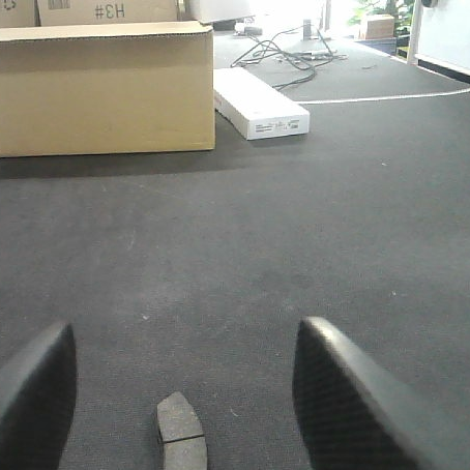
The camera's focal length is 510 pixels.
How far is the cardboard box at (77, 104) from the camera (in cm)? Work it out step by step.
Actual span ≈ 24.5 cm
Opposite edges: (75, 26), (79, 153)
Span in pixels = √((79 − 75)² + (153 − 26)²) = 127 px
Distance = focal length × actual span / span in pixels = 510 × 24.5 / 127 = 98.4 cm
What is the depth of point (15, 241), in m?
0.720
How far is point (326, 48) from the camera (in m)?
2.193
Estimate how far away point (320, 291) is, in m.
0.579
